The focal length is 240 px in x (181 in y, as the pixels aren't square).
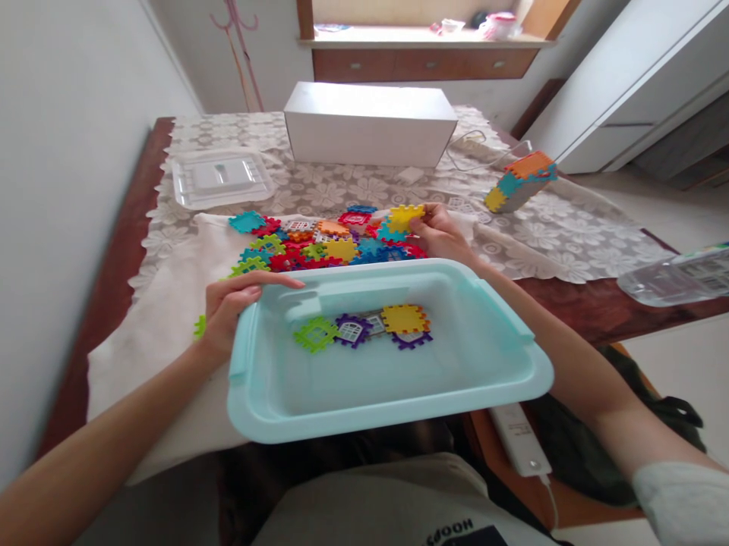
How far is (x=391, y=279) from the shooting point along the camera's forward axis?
0.297 meters

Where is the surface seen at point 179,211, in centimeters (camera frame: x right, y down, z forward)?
(-35.3, -15.7, 43.6)

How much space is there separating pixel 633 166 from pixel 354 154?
3.112m

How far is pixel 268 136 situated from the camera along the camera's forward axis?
24.12 inches

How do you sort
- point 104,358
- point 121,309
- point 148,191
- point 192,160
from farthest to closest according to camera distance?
1. point 192,160
2. point 148,191
3. point 121,309
4. point 104,358

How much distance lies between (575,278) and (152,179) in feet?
2.822

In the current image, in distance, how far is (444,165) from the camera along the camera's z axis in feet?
1.975

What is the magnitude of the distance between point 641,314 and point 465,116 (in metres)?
0.868

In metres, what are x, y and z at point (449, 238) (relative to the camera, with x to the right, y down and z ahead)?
(0.109, -0.058, 0.314)

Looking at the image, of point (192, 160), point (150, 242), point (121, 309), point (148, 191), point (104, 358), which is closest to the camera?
point (104, 358)

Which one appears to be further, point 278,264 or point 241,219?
point 241,219

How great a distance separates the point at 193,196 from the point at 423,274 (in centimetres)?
48.1

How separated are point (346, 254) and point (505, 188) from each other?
13.85 inches

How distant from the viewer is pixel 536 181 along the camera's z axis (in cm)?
42.5

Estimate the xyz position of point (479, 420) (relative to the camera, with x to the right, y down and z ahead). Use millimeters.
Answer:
(257, 439, 565)

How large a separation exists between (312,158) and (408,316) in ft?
1.752

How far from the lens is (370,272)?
280 millimetres

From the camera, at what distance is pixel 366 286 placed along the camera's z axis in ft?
0.974

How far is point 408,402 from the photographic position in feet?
0.559

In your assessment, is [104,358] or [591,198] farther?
[591,198]

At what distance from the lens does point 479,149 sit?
63.5cm

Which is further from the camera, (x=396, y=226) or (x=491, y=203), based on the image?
(x=491, y=203)

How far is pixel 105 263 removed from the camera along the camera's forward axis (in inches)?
14.61
